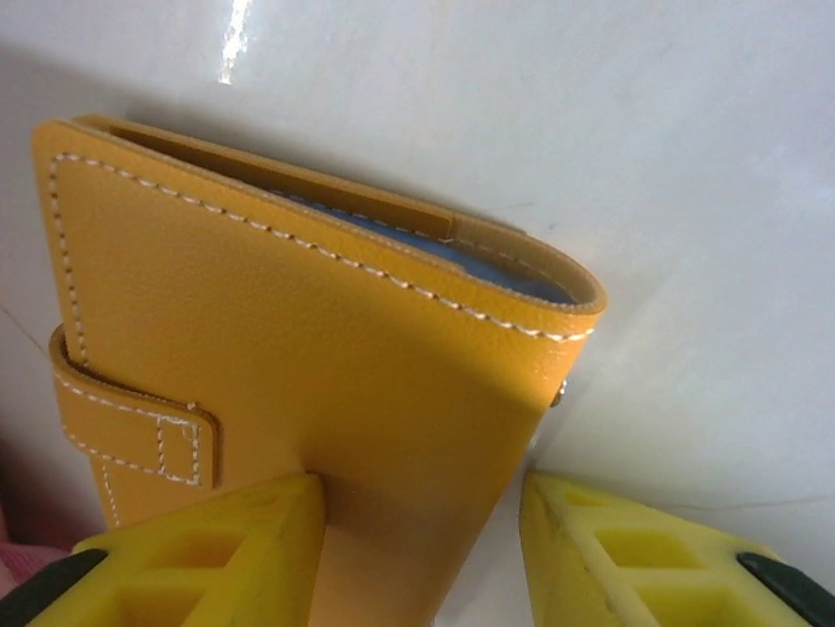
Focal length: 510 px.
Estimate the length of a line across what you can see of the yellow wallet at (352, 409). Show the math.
Real size ≈ 7.2 cm
Edges: (59, 328), (522, 456)
Apparent size = sqrt((522 - 59)^2 + (456 - 328)^2) = 480 px
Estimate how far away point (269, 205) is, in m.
0.059
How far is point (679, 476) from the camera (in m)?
0.081
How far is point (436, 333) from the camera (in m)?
0.063
